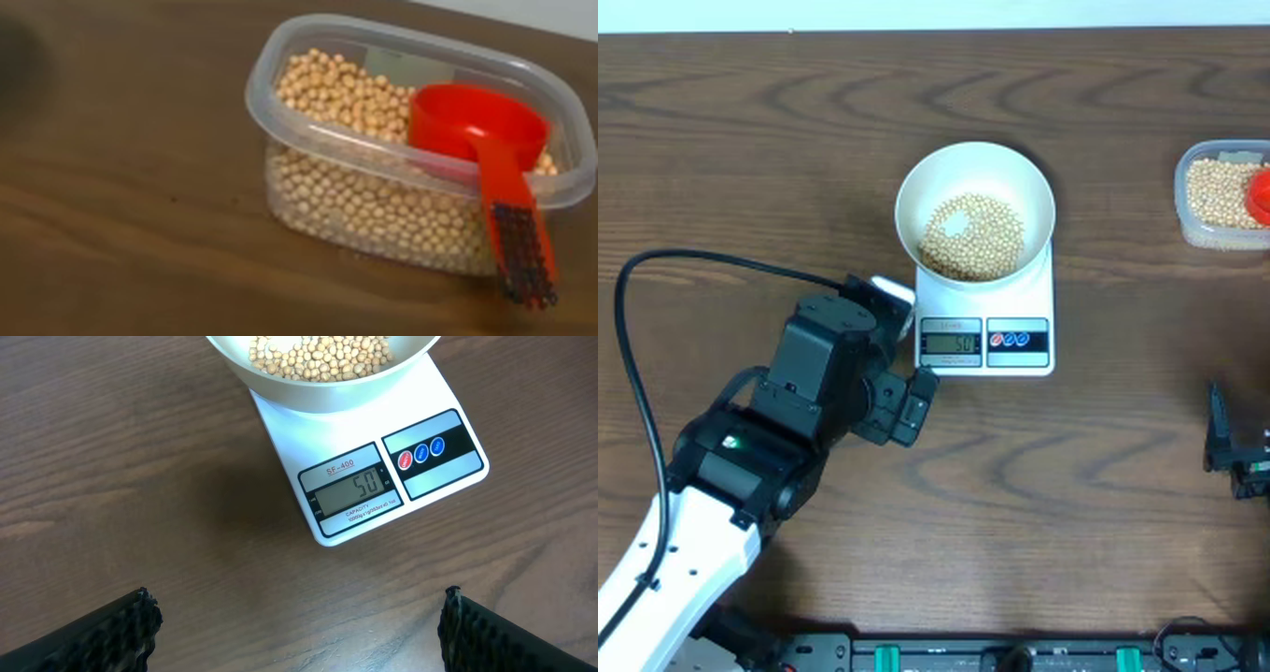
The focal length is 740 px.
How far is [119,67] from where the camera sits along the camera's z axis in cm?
45.0

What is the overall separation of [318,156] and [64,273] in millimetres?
117

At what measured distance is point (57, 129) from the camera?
1.290 feet

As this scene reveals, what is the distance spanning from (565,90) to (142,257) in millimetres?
219

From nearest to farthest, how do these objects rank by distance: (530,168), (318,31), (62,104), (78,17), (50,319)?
1. (50,319)
2. (530,168)
3. (318,31)
4. (62,104)
5. (78,17)

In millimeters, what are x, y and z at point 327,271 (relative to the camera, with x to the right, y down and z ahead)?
(13, 46, 343)

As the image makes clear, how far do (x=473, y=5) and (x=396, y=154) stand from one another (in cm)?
34.4

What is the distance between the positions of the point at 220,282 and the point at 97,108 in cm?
14.1

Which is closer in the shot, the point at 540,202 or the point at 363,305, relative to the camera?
the point at 540,202

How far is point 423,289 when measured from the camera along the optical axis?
13.52 inches

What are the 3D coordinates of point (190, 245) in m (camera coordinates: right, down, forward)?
(-0.049, 0.034, 0.342)

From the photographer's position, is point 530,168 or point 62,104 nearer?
point 530,168

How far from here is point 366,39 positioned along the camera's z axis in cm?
38.9

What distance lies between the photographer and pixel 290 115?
309 mm

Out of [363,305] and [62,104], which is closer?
[363,305]

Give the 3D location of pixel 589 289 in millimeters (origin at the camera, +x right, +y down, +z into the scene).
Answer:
(140, 57, 361)

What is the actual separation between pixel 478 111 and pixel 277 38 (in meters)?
0.105

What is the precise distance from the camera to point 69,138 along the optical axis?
1.273ft

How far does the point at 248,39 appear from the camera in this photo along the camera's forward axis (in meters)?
0.502

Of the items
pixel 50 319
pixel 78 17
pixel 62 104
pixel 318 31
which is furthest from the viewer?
pixel 78 17

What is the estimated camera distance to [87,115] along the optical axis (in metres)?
0.407

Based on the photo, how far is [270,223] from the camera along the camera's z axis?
36.1 cm

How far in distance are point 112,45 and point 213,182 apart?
144 mm
